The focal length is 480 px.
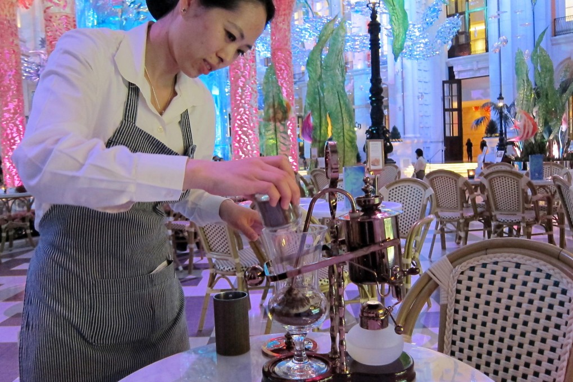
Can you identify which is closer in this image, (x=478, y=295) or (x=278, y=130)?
(x=478, y=295)

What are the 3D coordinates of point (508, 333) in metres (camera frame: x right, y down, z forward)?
(0.50, 0.32, 1.07)

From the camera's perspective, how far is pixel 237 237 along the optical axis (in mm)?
2955

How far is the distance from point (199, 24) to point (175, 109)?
210 mm

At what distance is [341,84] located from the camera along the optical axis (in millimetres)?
7672

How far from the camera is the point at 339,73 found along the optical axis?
304 inches

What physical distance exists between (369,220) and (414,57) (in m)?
13.2

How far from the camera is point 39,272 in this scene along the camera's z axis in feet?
2.97

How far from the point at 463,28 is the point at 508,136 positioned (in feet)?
18.2

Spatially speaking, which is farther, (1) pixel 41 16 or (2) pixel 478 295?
(1) pixel 41 16

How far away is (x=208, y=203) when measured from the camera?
3.62 feet

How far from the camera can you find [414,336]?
8.90 ft

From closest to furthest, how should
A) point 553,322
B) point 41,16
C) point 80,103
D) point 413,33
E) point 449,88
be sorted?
point 80,103
point 553,322
point 413,33
point 41,16
point 449,88

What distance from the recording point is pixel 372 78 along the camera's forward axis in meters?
7.70

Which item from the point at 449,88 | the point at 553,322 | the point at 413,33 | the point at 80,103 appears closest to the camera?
the point at 80,103

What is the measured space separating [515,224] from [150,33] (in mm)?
4319

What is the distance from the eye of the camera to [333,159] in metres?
0.65

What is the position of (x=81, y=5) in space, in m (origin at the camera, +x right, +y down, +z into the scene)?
(-3.72, -3.37, 8.67)

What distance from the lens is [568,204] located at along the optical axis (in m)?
2.76

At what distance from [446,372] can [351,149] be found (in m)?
6.84

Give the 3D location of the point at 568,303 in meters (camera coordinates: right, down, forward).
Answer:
(0.58, 0.23, 0.99)

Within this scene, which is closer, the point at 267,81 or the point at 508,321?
the point at 508,321

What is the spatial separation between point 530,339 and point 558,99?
11.7m
